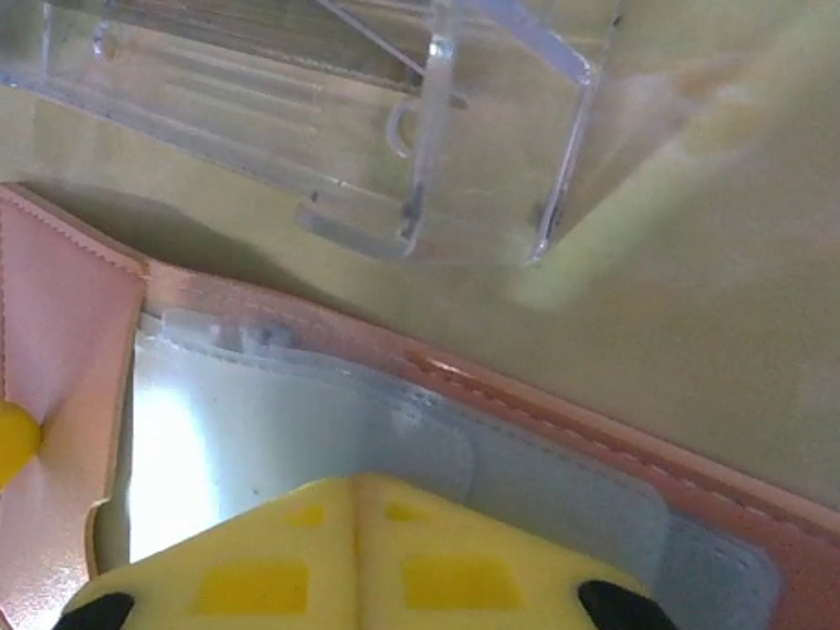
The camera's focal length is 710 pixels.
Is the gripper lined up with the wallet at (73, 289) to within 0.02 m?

no

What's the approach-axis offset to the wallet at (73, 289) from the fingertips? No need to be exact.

5 cm

